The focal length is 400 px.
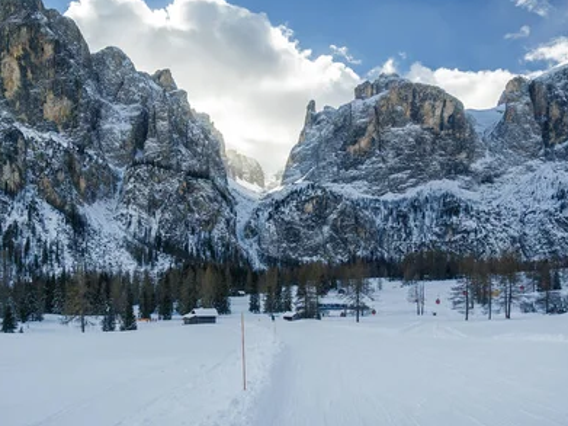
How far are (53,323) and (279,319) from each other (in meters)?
42.1

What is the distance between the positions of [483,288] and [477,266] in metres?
9.07

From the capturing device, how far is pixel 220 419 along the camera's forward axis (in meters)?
12.8

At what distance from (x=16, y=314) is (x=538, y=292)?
100 metres

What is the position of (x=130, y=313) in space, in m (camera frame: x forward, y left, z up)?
(59.05, 23.63, -15.30)

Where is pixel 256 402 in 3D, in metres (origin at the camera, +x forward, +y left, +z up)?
(15.36, 1.13, -7.36)

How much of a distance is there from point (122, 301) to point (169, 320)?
1028 cm

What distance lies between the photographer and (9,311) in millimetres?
57468

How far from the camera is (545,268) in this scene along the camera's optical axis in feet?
259

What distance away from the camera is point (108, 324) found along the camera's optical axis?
61.2m

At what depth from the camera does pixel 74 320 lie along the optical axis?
6936 cm

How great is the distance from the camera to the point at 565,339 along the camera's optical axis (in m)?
32.3

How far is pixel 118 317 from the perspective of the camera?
2759 inches

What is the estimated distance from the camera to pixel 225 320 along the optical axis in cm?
7724

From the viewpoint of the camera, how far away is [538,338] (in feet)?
113

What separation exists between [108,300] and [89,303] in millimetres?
3512

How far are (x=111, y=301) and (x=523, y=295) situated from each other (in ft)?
245

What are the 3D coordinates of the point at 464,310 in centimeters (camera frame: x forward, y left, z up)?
(7428, -3188, -1754)
